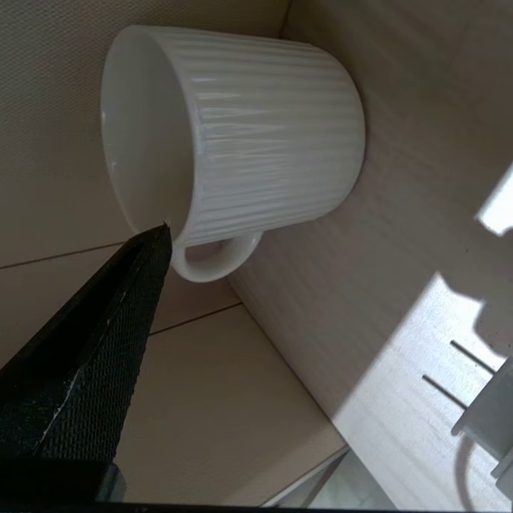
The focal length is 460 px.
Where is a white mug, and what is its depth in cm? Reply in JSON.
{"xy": [251, 136], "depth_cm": 17.8}
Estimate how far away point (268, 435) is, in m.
0.274
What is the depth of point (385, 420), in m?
0.262
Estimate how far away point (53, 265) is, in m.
0.250
